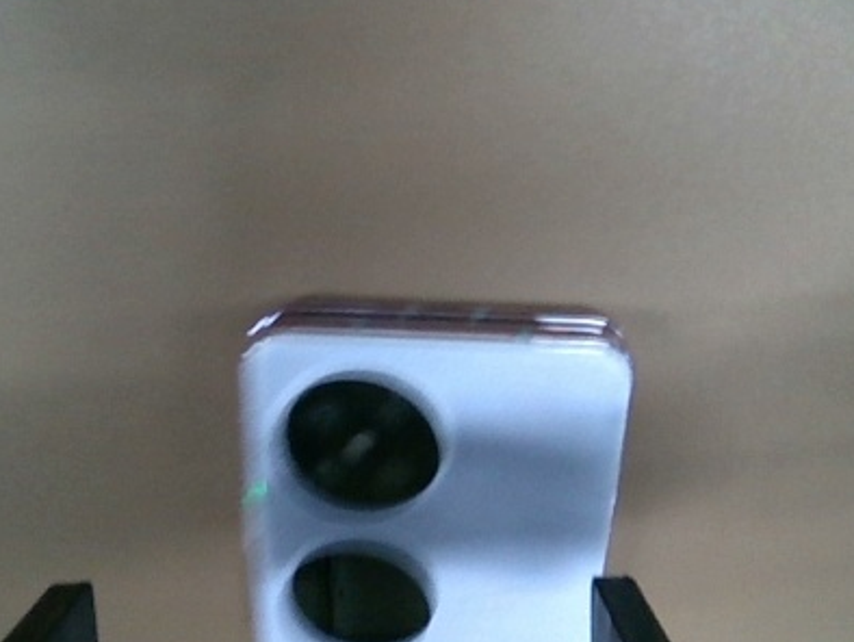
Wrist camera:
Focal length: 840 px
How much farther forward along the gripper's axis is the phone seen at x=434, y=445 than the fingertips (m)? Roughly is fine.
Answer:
0.01 m
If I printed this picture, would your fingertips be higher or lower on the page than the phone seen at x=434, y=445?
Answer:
lower
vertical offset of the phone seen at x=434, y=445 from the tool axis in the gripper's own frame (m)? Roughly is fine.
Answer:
up 0.03 m
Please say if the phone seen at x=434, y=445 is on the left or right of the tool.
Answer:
right
